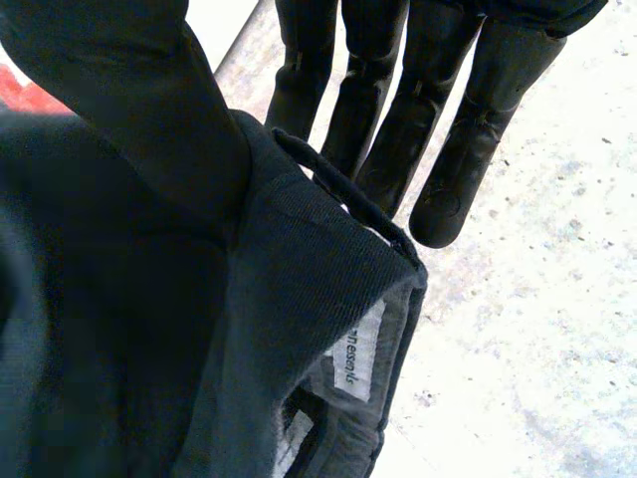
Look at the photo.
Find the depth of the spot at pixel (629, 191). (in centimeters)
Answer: 51.2 centimeters
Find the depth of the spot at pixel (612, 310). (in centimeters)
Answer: 50.3 centimeters
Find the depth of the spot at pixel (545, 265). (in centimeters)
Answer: 54.7 centimeters
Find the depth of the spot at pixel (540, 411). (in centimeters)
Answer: 52.7 centimeters
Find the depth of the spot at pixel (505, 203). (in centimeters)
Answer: 58.3 centimeters
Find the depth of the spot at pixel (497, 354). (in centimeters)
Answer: 56.2 centimeters
